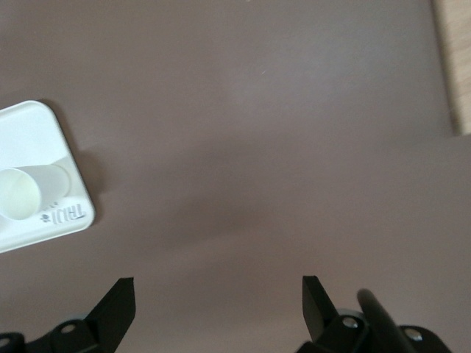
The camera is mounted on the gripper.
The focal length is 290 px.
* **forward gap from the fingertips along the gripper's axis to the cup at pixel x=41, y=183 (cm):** 25
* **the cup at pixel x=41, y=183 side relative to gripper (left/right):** left
